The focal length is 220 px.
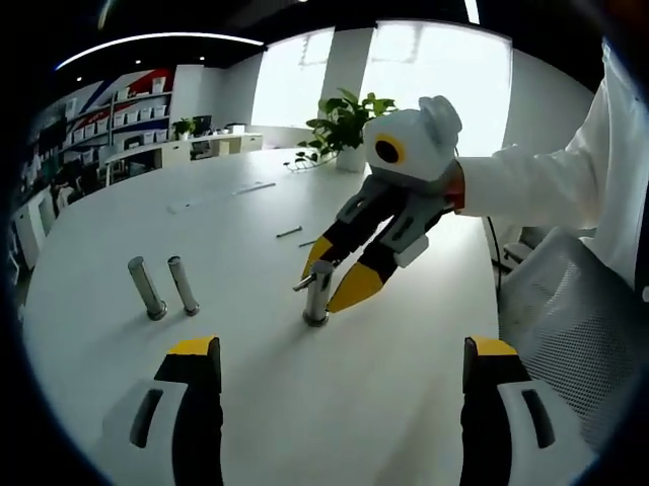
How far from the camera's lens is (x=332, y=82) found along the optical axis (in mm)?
2299

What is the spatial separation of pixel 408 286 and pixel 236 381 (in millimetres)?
230

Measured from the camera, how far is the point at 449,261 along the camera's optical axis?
34.8 cm

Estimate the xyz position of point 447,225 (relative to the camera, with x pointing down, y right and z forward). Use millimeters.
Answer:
(-57, 289, 512)

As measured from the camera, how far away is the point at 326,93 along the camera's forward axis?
2.419m

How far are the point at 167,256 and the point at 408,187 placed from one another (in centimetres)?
31.6

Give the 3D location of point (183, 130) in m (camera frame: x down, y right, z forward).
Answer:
(-1.662, -2.201, 2.105)

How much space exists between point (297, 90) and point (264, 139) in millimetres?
1102

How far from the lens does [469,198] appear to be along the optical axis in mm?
189

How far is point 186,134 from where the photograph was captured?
2.179 metres

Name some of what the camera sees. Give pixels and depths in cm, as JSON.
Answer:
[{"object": "pin", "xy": [318, 293], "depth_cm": 17.7}]

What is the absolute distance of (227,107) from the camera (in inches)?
144.19

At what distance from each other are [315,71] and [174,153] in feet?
7.625

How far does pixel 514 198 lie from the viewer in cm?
16.9

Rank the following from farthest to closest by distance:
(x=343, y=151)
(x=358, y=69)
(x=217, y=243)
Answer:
(x=358, y=69) > (x=343, y=151) > (x=217, y=243)

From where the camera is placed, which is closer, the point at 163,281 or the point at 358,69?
the point at 163,281

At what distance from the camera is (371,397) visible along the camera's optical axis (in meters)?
0.140

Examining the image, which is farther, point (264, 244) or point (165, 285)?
point (264, 244)
